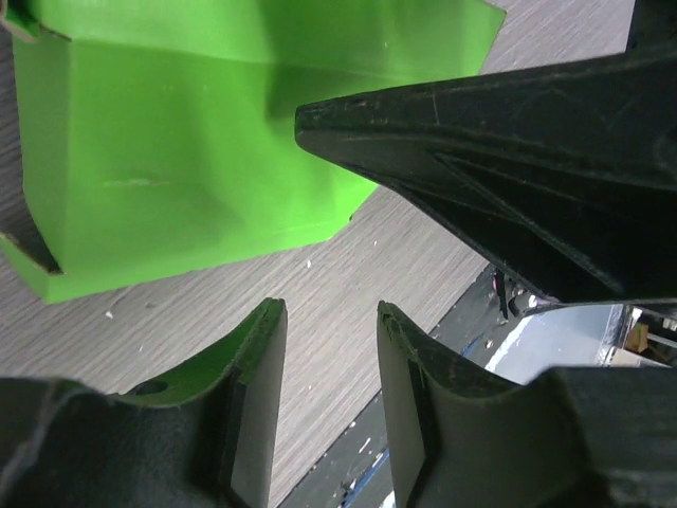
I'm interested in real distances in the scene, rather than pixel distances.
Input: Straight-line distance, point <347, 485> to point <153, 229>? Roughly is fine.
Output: 26cm
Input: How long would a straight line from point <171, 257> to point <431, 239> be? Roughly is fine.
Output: 19cm
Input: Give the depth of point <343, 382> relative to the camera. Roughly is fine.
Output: 26cm
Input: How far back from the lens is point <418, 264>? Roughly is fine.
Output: 28cm
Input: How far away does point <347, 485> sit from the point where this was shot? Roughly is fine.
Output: 30cm
